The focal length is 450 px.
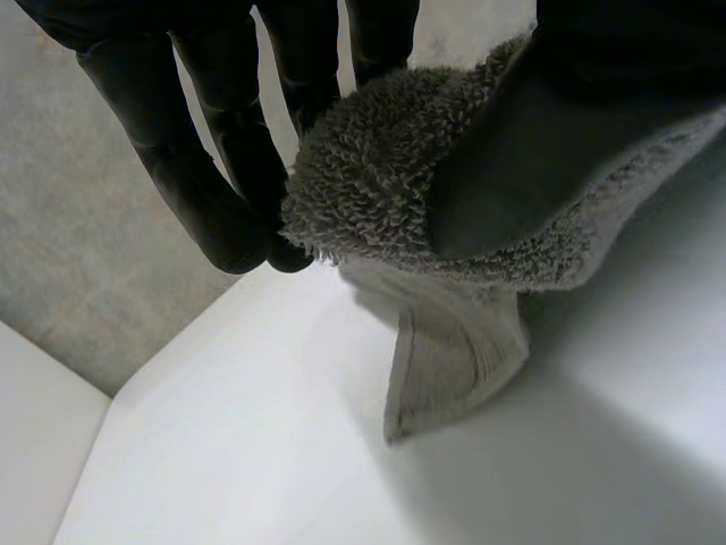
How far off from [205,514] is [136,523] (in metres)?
0.10

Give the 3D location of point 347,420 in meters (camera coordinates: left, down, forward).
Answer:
(0.010, 0.088, 0.270)

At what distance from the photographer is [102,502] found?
16.90 inches

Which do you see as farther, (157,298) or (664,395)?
(157,298)

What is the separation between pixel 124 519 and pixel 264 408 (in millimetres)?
161

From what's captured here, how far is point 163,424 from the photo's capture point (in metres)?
0.47

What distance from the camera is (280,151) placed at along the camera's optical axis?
70.1 centimetres

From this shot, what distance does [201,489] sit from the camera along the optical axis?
1.061 feet

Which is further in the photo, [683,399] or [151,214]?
[151,214]

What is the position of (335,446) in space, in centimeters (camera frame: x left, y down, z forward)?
(1.7, 10.0, 26.0)

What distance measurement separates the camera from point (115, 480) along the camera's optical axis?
447 millimetres

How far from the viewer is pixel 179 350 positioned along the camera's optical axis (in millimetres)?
649

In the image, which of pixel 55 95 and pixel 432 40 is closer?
pixel 55 95

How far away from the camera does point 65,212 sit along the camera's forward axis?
633mm

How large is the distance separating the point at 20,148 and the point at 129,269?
0.692ft

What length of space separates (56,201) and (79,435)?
0.33 meters

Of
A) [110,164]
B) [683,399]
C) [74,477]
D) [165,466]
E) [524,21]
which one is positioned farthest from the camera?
[524,21]

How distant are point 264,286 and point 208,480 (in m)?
0.31

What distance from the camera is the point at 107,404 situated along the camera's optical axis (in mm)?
684

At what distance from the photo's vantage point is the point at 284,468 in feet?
0.91

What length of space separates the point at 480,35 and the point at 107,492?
2.716 ft

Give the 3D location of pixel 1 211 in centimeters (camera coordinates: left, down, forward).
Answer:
(50.1, -8.9, 61.0)

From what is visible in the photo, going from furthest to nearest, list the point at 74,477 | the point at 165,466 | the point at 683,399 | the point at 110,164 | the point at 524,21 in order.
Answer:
the point at 524,21
the point at 110,164
the point at 74,477
the point at 165,466
the point at 683,399
